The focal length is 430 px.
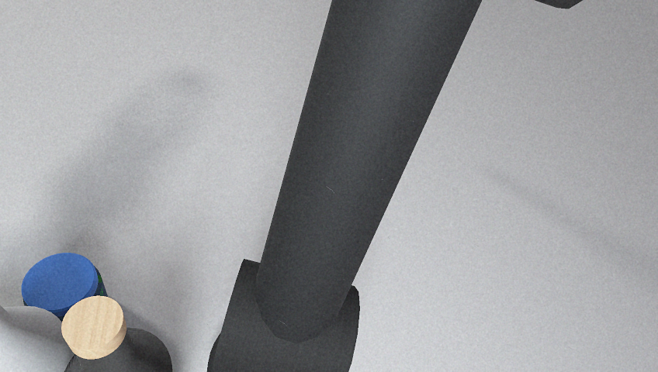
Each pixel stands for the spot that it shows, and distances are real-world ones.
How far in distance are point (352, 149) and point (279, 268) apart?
0.392 feet

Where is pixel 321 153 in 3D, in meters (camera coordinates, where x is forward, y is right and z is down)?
(0.263, -0.005, -0.020)

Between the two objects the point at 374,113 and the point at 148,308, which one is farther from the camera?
the point at 148,308

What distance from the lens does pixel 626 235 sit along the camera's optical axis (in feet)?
2.79

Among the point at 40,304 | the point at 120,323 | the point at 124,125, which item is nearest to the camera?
the point at 120,323

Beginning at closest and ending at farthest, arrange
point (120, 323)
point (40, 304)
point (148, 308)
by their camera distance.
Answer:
point (120, 323)
point (40, 304)
point (148, 308)

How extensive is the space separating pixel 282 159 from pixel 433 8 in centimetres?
55.4

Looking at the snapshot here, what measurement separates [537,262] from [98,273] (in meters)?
0.68

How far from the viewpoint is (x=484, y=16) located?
4.266ft

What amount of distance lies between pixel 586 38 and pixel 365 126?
58.12 inches

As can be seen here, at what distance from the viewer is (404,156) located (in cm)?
26.9

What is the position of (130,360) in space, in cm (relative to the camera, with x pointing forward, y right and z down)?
(27.8, -12.8, 11.3)

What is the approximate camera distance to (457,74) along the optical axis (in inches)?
41.77

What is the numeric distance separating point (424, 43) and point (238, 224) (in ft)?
1.58

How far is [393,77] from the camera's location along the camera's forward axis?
0.23m

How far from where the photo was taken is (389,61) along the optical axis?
0.22 m

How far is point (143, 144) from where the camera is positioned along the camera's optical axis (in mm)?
690

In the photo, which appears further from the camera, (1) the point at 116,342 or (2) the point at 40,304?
(2) the point at 40,304

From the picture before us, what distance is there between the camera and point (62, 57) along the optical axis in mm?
761

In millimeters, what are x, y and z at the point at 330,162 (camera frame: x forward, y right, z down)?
(262, 1, -14)

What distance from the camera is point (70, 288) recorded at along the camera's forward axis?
0.44 metres

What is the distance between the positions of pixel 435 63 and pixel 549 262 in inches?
25.77

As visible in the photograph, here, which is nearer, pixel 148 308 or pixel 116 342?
pixel 116 342
